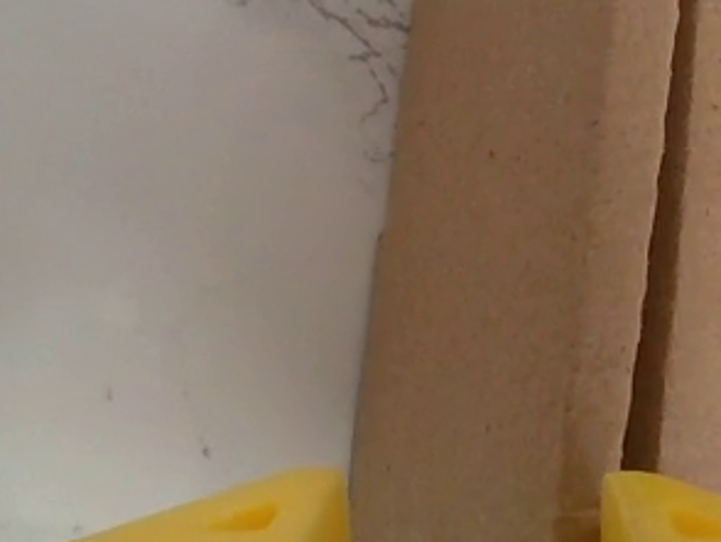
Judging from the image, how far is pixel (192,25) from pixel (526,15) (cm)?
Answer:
4.4 cm.
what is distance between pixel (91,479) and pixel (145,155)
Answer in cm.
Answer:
4.0 cm.
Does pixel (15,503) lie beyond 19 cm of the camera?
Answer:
No.
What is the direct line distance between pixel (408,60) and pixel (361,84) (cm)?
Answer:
0.8 cm.
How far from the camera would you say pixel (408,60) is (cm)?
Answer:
13.7 cm.
